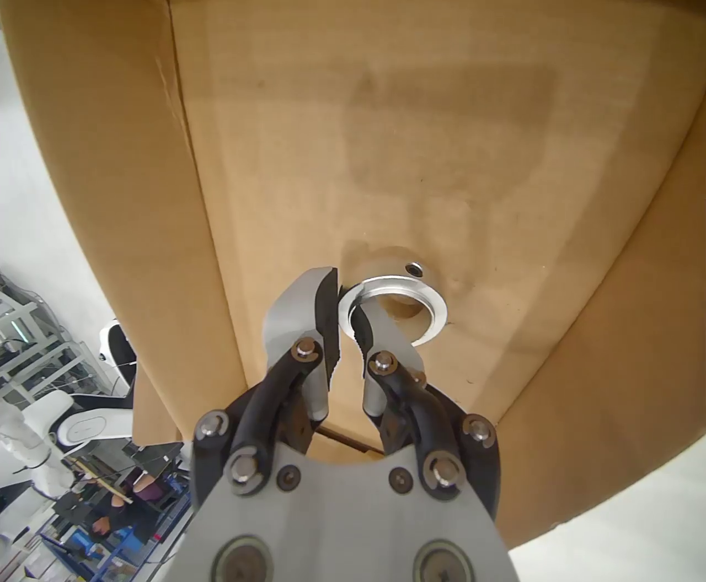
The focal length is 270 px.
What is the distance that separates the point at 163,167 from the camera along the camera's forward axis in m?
0.134

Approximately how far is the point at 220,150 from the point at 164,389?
171mm

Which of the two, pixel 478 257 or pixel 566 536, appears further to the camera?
pixel 566 536

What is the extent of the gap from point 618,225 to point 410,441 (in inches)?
4.12

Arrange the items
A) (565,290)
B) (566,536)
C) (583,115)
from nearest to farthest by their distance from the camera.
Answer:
(583,115) < (565,290) < (566,536)

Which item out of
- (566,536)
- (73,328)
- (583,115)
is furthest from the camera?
(73,328)

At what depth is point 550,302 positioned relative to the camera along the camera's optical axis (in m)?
0.111

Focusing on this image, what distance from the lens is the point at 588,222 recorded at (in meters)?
0.091

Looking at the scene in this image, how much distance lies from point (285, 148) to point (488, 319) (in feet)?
0.415

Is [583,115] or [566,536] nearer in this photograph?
[583,115]

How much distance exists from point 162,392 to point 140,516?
180.91 inches

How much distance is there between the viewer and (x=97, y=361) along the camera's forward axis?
2.618 metres

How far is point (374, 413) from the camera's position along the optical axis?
0.088 m

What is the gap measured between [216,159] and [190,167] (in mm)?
18

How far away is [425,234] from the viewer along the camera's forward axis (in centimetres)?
11.7

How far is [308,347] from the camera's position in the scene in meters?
0.084

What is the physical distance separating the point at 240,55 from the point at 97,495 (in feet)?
13.932

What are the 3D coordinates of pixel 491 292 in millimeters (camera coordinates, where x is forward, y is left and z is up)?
(119, -67, 1)

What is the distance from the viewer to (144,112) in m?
0.117

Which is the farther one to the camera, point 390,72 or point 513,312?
point 513,312

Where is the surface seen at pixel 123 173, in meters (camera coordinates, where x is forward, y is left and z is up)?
(0.121, 0.107, 0.059)

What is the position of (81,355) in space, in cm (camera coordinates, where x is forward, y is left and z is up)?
(265.4, 280.9, -64.4)

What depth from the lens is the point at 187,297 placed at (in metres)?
0.175
